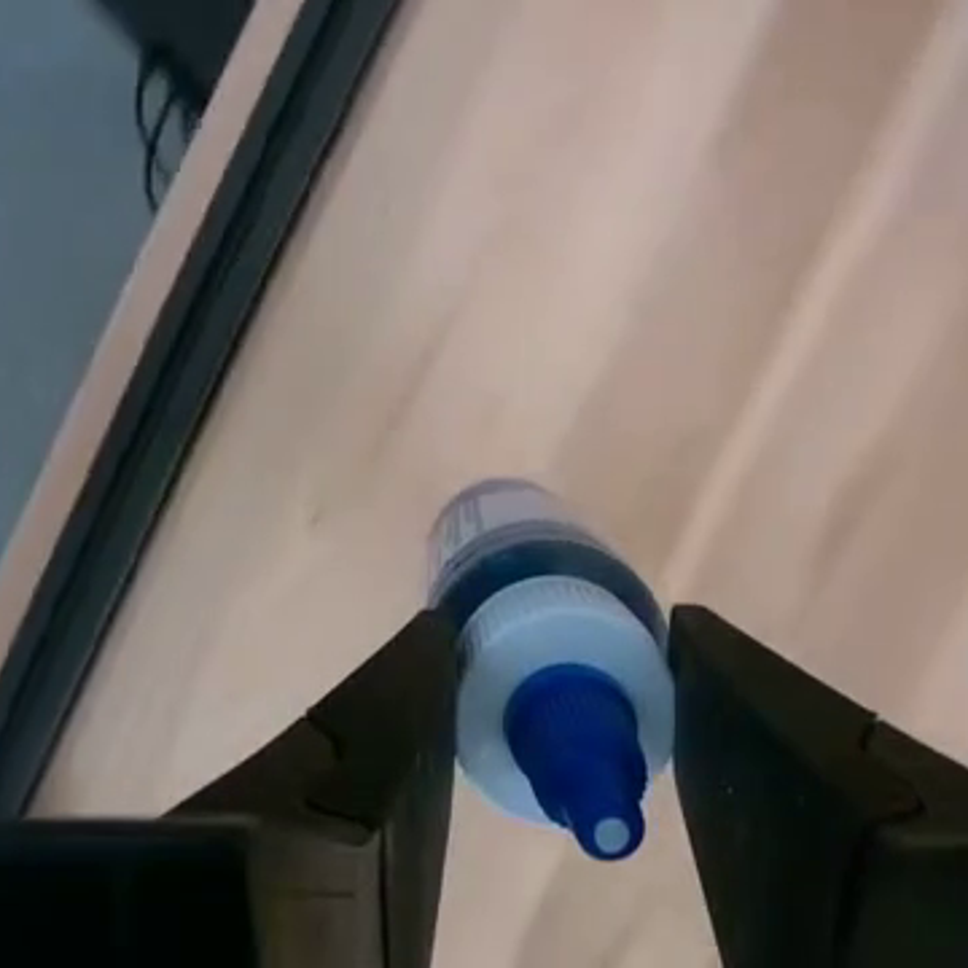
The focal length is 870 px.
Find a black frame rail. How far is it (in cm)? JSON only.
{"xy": [334, 38], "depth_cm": 24.4}
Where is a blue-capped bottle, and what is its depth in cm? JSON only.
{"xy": [549, 606], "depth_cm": 9.7}
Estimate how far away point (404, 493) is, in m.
0.268
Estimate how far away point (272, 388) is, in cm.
26.2
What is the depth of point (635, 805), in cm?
8.2
